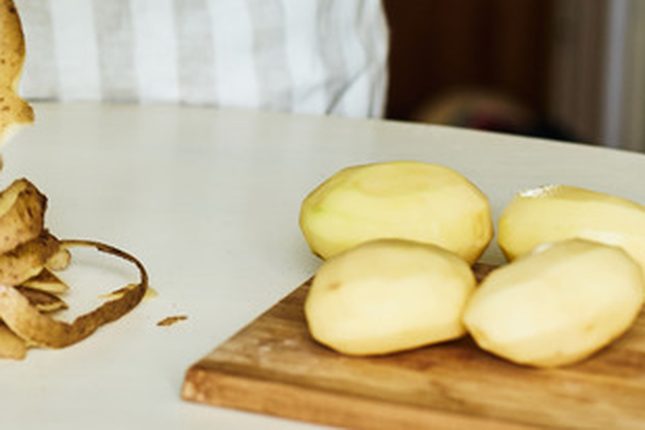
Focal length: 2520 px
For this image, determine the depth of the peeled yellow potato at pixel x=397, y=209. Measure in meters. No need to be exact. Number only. 1.07
